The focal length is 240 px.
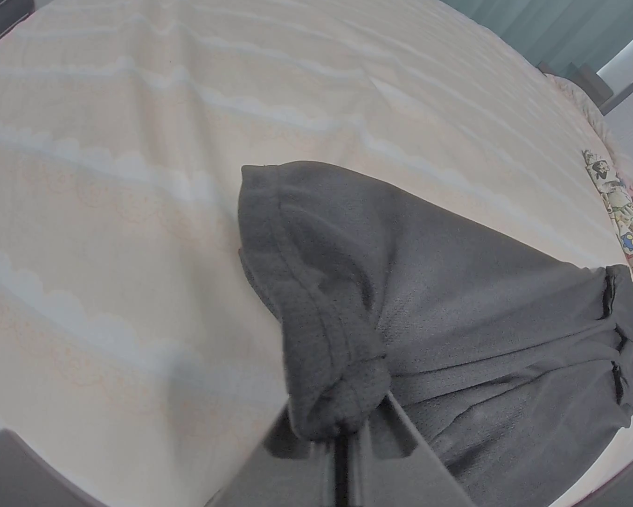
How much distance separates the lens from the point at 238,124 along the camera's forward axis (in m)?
0.136

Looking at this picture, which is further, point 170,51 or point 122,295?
point 170,51

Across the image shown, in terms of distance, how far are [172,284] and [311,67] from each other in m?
0.197

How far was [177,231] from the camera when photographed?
0.107 m

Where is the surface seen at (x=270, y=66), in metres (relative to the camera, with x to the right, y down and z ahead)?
(-0.040, -0.149, 0.163)

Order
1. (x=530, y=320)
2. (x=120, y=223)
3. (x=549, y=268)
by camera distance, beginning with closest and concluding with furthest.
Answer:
(x=120, y=223)
(x=530, y=320)
(x=549, y=268)

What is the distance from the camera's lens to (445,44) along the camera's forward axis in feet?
1.005

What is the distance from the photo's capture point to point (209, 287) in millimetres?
103

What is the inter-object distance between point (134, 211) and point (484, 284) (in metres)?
0.211

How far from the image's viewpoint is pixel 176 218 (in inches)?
4.29

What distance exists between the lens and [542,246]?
0.176m

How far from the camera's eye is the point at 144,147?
11.6 cm

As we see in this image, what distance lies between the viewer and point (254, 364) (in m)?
0.096

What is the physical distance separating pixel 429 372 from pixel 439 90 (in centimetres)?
28.2

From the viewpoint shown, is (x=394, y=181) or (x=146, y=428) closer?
(x=146, y=428)

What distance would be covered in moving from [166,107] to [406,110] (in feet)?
0.620

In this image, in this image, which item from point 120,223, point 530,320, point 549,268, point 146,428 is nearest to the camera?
point 146,428

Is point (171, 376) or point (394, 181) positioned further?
point (394, 181)

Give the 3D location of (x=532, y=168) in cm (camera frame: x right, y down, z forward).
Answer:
(27.1, -10.5, 22.3)

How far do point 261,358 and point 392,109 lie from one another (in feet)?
0.668

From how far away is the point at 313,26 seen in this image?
20.7 cm

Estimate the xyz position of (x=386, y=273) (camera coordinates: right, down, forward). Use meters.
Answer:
(0.037, 0.011, 0.127)

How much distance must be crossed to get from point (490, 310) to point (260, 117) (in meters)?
0.199
